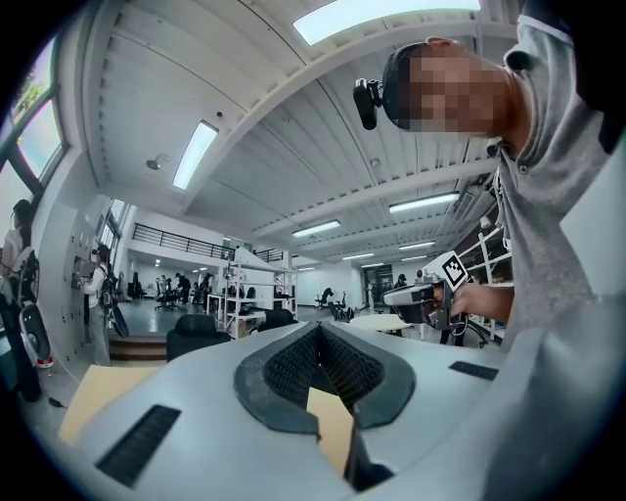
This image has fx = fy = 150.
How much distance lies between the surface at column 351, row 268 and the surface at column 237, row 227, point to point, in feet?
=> The distance is about 12.4 ft.
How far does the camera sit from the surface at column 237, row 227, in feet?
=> The surface at column 237, row 227 sits about 11.9 ft away.
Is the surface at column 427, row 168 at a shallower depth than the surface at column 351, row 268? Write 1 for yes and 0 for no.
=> 1
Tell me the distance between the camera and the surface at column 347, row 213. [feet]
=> Close to 10.6 ft.
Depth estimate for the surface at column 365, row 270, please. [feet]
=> Roughly 17.3 ft.
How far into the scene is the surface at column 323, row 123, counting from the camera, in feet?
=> I'd say 4.3 ft.
